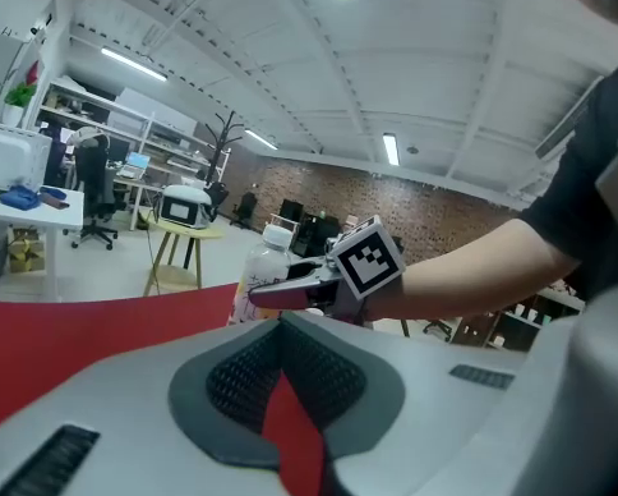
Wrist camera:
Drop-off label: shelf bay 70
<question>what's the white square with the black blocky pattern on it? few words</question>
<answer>a fiducial marker tag</answer>
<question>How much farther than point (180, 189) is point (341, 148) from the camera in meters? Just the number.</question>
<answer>3.32</answer>
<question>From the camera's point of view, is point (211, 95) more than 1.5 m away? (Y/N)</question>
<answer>Y</answer>
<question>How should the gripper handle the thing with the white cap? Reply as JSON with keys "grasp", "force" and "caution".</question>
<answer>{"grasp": "around the sides of the body, keeping it upright", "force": "gentle", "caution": "wait until the other hand is clear of it"}</answer>
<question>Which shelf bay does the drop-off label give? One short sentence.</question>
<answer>The label gives shelf bay 70.</answer>
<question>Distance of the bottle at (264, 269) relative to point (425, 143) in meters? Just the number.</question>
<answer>3.96</answer>
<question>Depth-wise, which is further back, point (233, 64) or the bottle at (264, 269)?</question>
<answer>point (233, 64)</answer>
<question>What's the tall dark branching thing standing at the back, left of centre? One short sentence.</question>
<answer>It looks like a coat stand.</answer>
